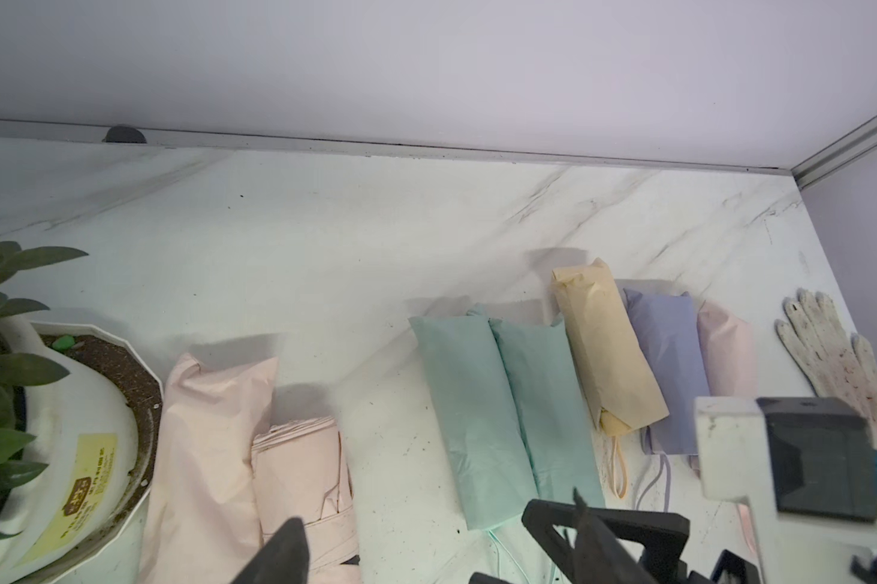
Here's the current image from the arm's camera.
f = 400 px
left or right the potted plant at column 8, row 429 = left
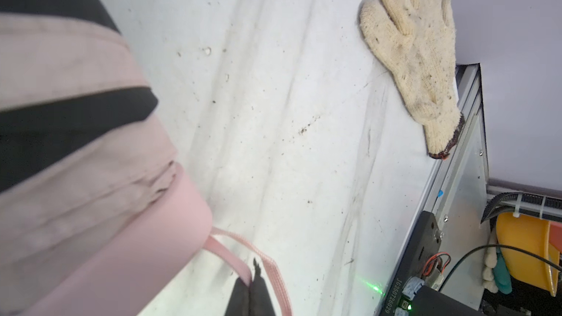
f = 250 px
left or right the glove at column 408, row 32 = right
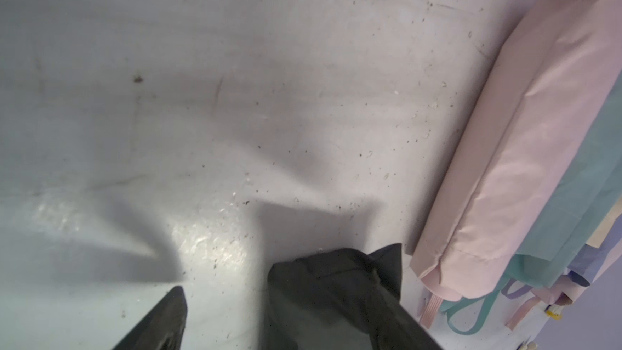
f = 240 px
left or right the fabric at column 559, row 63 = right
